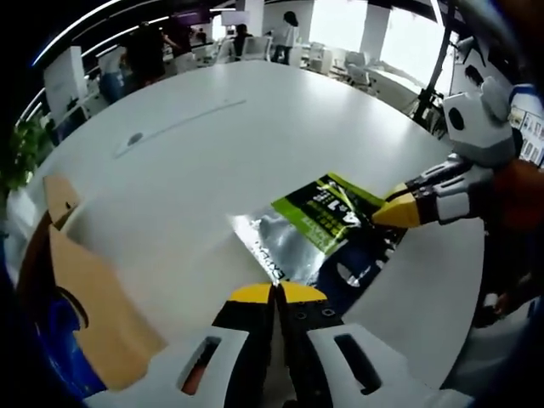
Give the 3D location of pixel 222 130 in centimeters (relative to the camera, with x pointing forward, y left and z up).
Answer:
(25.9, 8.8, 11.5)

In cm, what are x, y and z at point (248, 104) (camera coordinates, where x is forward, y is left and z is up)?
(32.3, 5.9, 19.9)

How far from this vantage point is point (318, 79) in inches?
20.00

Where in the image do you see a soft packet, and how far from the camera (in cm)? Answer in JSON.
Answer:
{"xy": [327, 217], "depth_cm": 16.7}

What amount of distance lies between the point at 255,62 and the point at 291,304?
0.960 m

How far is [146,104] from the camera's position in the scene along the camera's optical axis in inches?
14.34

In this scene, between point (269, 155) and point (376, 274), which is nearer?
point (376, 274)

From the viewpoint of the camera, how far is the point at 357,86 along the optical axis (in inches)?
106.79

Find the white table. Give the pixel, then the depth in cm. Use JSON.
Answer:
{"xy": [221, 170], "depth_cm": 20.4}

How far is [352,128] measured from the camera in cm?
29.3

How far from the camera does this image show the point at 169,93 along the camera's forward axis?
0.398 meters

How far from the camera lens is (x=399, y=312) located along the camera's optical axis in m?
0.115

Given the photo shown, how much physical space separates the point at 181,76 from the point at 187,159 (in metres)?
0.648

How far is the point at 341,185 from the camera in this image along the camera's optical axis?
193 mm

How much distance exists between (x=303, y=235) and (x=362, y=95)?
0.540 m

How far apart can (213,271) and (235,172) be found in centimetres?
11.5

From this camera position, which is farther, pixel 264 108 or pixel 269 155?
pixel 264 108

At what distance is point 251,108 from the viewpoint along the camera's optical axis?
1.027ft

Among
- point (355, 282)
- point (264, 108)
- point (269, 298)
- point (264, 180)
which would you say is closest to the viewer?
point (269, 298)

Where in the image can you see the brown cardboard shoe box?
(93, 314)
